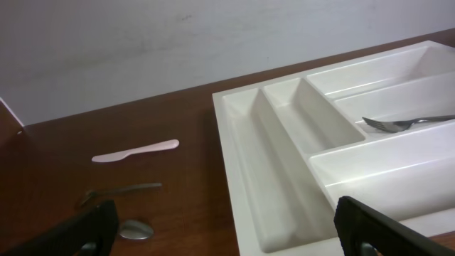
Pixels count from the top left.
Cutting the print down the middle and keeping only the right piece, would you still have most of the shiny metal utensil near 389,128?
A) yes B) no

A) yes

In OpenGL-style texture coordinates with v = 0 at the bottom of the image, which has the greater v, the spoon near 136,230 or the shiny metal utensil near 389,128?
A) the spoon B) the shiny metal utensil

B) the shiny metal utensil

If the photo is rotated 90 degrees clockwise, which ends up farther left: the shiny metal utensil near 389,128 or the spoon near 136,230?
A) the shiny metal utensil B) the spoon

B) the spoon

Starting at the shiny metal utensil near 389,128 and applying the offset to the spoon near 136,230 twice, on which side of the spoon near 136,230 do you land, left or right?
A) right B) left

B) left

